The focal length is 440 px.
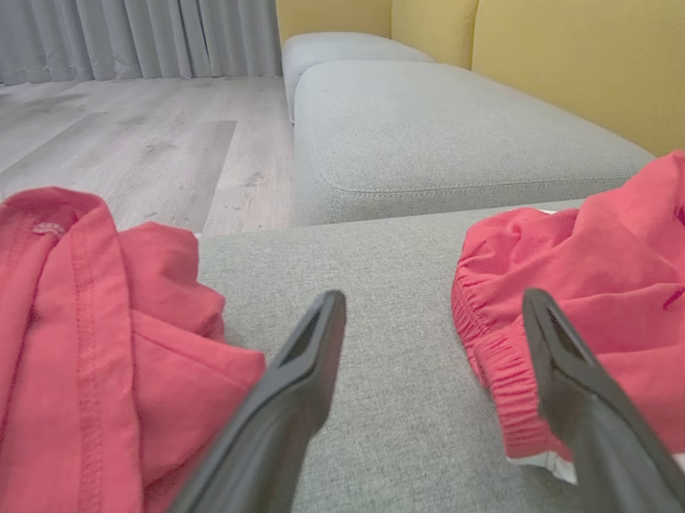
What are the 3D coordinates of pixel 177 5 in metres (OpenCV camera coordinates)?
(-1.053, -1.633, 3.135)

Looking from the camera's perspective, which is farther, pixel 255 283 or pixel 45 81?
pixel 45 81

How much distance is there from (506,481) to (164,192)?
146.3 centimetres

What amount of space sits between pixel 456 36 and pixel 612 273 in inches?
62.56

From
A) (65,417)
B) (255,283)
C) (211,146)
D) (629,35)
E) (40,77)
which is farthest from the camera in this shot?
(40,77)

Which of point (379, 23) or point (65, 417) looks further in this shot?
point (379, 23)

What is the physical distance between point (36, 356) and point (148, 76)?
3.60 meters

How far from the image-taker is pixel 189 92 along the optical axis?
281.6cm

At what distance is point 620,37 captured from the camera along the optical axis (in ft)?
2.50

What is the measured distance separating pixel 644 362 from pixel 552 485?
59 mm

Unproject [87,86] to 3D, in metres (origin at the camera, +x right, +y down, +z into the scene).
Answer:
(-1.541, -1.045, 3.049)

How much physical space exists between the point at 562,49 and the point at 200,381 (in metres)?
1.09

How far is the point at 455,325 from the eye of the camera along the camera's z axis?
22.5 cm

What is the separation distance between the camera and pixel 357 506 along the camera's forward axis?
15.3 centimetres

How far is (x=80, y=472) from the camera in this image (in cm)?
13.5

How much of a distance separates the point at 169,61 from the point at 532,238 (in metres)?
3.55

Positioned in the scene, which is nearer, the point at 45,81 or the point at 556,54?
the point at 556,54

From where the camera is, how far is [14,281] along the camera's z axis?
0.18m

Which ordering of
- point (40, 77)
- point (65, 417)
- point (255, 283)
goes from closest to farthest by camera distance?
point (65, 417), point (255, 283), point (40, 77)

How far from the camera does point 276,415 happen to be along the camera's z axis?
3.01 inches

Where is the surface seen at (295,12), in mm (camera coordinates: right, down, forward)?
(-246, -1334, 2524)

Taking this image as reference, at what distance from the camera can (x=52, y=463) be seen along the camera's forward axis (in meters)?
0.14

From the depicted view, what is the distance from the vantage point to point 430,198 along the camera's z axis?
541 millimetres
